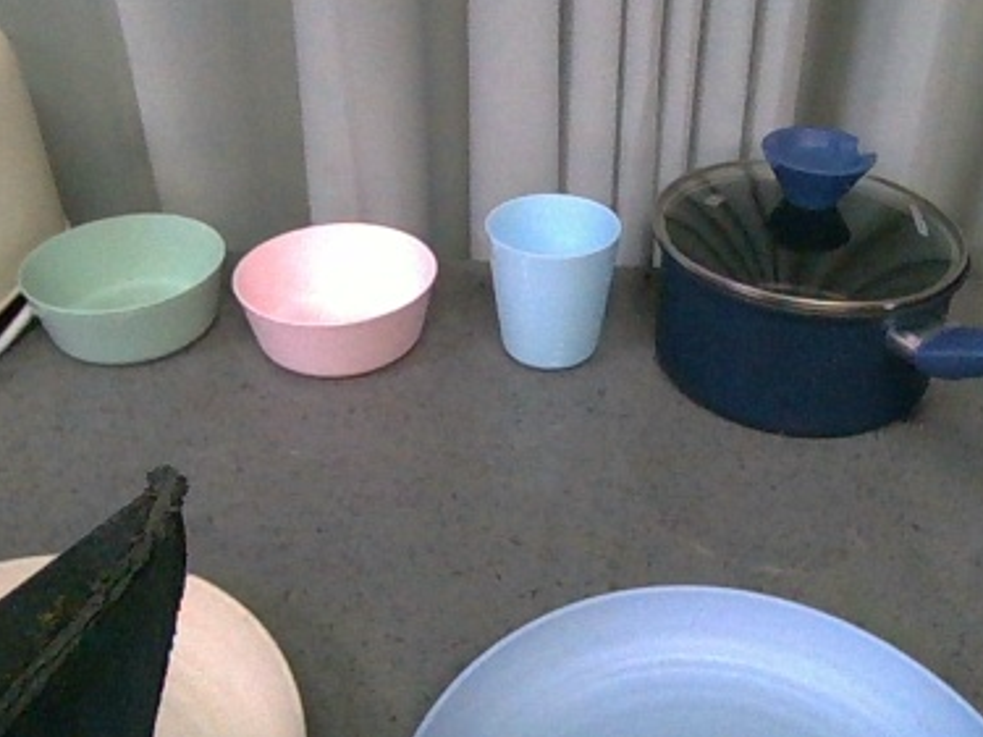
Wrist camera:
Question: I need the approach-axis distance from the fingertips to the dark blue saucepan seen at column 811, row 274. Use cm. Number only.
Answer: 38.1

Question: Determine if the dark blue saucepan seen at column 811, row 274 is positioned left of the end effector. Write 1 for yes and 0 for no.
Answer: 0

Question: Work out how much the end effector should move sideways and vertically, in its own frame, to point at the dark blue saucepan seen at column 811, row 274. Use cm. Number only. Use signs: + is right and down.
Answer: 13.5, 18.7

